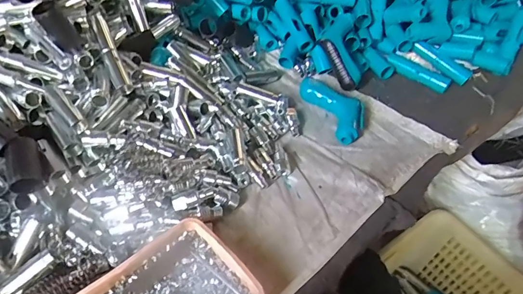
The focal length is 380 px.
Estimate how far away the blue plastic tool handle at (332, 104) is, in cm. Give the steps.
Opposite edges: (305, 77), (358, 138)
Physical span ≈ 13.6 cm
Apparent span = √((358 - 305)² + (138 - 77)²) = 81 px
Distance = focal length × physical span / apparent span = 380 × 13.6 / 81 = 63.8 cm
